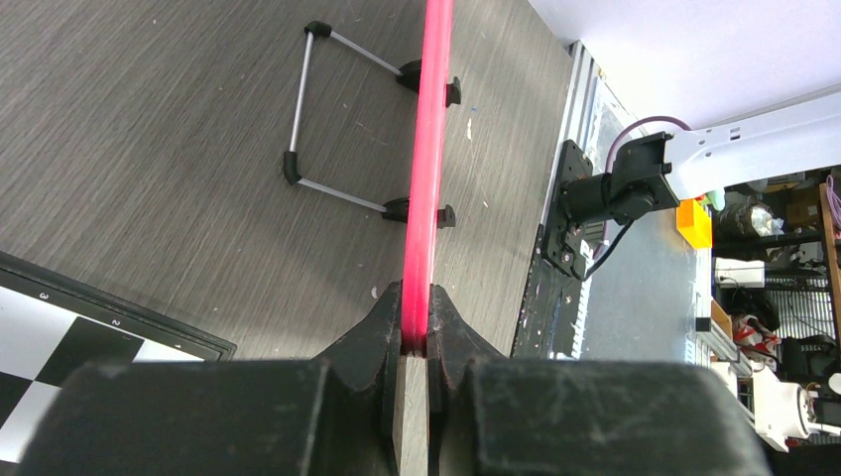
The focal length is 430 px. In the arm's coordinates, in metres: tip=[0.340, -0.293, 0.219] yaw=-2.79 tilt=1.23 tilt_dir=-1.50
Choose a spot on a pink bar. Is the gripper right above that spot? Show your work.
Pink bar: at (421, 227)
Where the gripper would land: (242, 324)
Error right in the image ~ -0.028 m, after correcting for the viewing angle (in raw pixels, the point is right of the landing spot)
Error up in the image ~ 0.008 m
Image right, in the arm's axes = (cos(yaw), sin(yaw)) = (cos(-2.79), sin(-2.79)) = (-0.939, -0.344)
Image up, in the arm's axes = (-sin(yaw), cos(yaw)) = (0.344, -0.939)
Move = error right * image right + error up * image up = -0.028 * (-0.939, -0.344) + 0.008 * (0.344, -0.939) = (0.029, 0.002) m
Target = tip + move = (0.340, -0.293) + (0.029, 0.002) = (0.369, -0.291) m
Distance to move = sqrt(0.029**2 + 0.002**2) = 0.029 m
Lined up (within 0.02 m)? 0.029 >= 0.02, so no
